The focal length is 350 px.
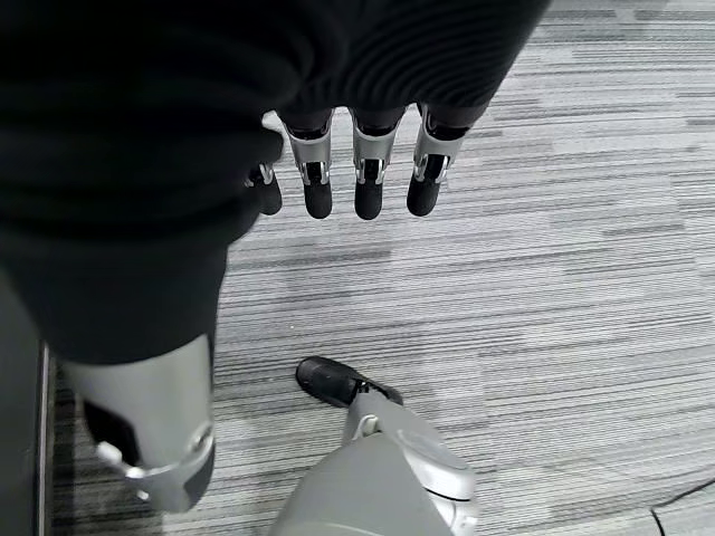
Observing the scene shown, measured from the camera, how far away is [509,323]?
0.60 meters

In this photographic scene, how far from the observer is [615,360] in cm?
59.7

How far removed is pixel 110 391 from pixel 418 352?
0.56 m

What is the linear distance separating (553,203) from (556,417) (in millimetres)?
378

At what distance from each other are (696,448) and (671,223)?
15.57 inches

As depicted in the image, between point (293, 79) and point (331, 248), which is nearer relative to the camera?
point (293, 79)

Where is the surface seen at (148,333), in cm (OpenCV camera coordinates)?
(-3.2, 0.8, 6.0)

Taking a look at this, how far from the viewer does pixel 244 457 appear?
0.56 m

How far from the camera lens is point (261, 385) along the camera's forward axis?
1.900 feet

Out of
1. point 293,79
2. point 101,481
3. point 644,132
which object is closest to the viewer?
point 293,79

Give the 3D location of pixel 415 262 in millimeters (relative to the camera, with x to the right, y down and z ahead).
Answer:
(137, -40, 624)

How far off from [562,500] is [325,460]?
0.53 meters

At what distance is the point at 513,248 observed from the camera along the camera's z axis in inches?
24.91

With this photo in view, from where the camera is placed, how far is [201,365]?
7.5cm

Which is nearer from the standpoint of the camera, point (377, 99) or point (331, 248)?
point (377, 99)

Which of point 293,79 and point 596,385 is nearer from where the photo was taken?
point 293,79

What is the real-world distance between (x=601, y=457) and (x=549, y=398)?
120 millimetres

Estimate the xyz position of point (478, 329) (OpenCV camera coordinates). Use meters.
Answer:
(0.241, 0.077, 0.601)

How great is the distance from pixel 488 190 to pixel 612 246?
244 millimetres

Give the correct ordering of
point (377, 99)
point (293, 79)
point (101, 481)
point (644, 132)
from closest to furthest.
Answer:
point (293, 79) → point (377, 99) → point (101, 481) → point (644, 132)

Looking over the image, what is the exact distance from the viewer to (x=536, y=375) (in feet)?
1.93

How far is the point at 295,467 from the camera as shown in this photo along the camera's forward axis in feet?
1.82

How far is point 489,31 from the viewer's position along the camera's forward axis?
65mm
